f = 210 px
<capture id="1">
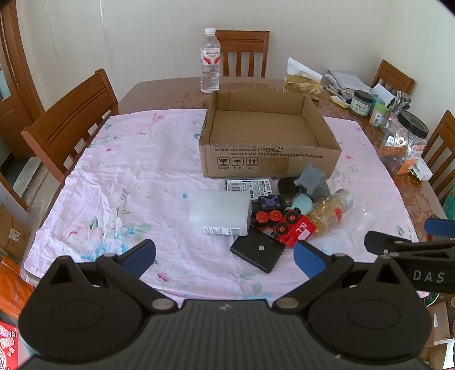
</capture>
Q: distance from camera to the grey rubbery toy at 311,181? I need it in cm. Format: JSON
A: {"estimate_cm": 31.5}
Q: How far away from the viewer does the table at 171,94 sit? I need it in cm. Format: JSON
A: {"estimate_cm": 64.9}
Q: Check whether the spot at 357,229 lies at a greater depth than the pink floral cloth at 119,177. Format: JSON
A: {"estimate": false}
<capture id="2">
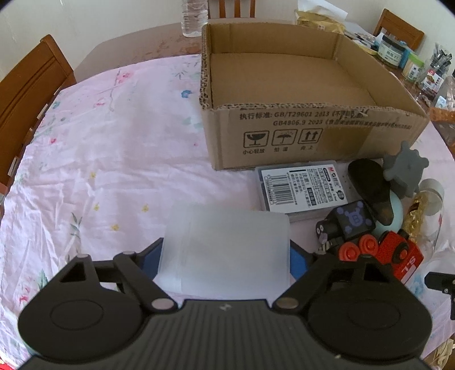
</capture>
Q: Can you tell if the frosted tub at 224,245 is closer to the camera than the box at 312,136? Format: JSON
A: {"estimate": true}
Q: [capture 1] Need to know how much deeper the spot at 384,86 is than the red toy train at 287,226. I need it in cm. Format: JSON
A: {"estimate_cm": 79.2}
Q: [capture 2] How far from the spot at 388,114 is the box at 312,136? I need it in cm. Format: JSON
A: {"estimate_cm": 8.0}
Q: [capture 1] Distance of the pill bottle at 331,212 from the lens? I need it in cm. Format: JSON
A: {"estimate_cm": 29.1}
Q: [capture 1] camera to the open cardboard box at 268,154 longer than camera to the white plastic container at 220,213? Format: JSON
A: {"estimate": true}
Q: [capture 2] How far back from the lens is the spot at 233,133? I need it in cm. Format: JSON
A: {"estimate_cm": 15.6}
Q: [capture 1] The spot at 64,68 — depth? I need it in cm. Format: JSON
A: {"estimate_cm": 112.2}
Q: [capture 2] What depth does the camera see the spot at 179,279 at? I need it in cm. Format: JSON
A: {"estimate_cm": 12.9}
